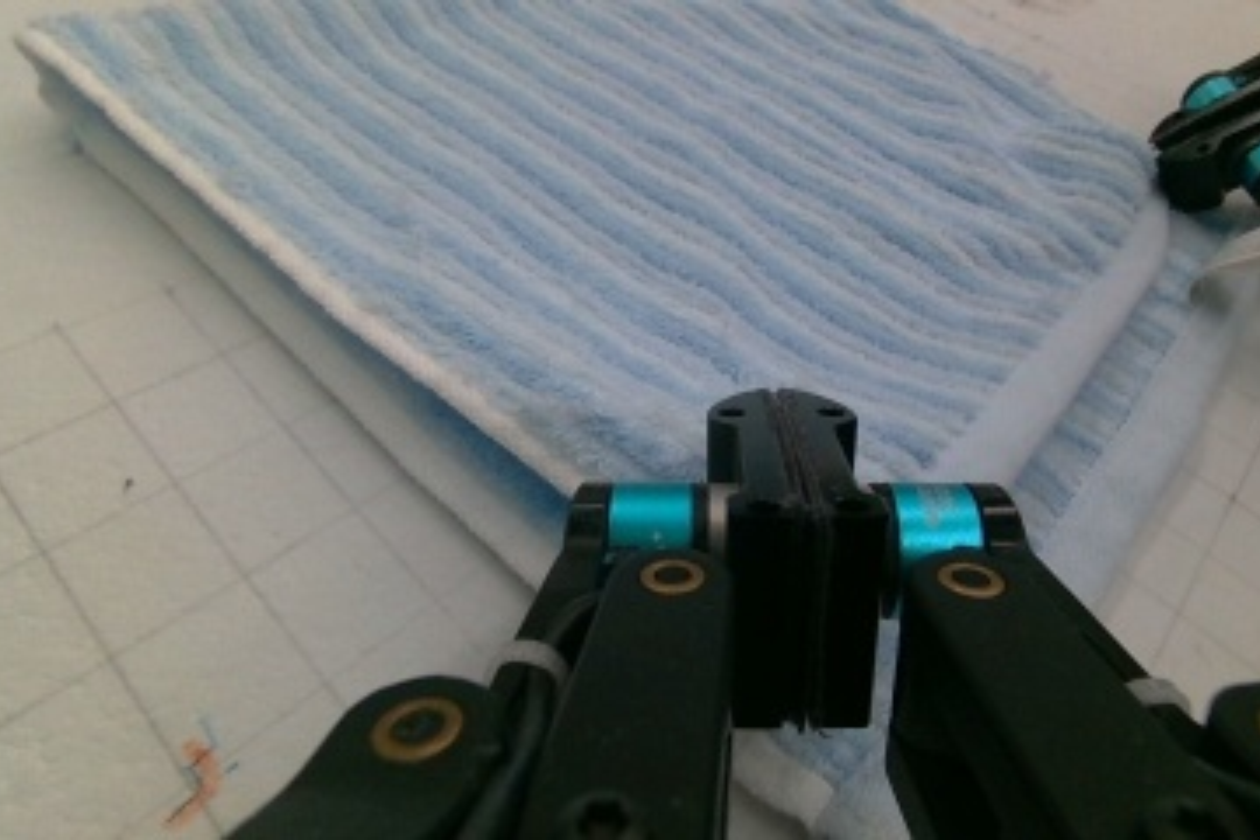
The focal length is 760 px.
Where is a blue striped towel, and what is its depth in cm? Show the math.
Location: (635, 208)
Edges: (158, 163), (1221, 337)
Size in pixels = √((1221 - 158)² + (337 - 163)²) = 1077 px
True size ≈ 26.9 cm
Depth = focal length × true size / size in pixels = 760 × 26.9 / 1077 = 19.0 cm
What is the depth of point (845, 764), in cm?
9.4
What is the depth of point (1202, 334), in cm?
20.7
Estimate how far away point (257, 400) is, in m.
0.14
